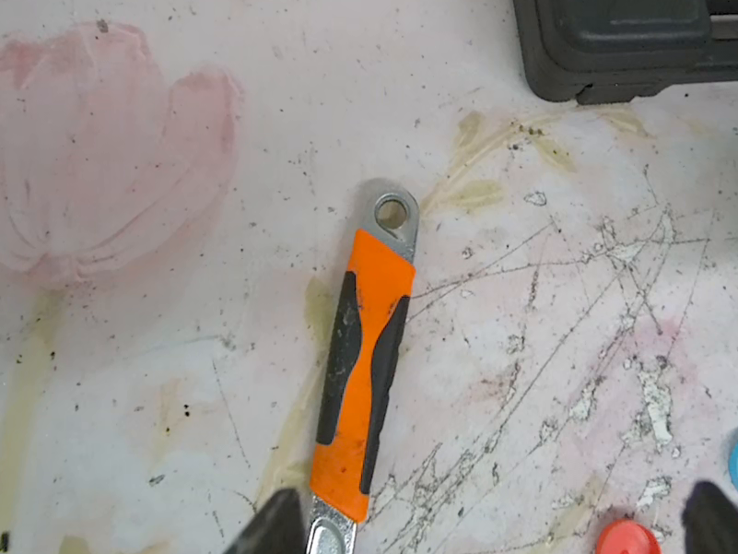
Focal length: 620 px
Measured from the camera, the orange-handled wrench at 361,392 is 0.256 m away.
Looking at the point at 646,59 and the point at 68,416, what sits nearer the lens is the point at 646,59.
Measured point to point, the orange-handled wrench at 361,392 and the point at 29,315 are 0.129 m apart.
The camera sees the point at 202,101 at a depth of 0.285 m.
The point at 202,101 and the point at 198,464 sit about 0.138 m from each other.
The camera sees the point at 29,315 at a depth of 0.274 m.
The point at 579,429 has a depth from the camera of 0.268 m.
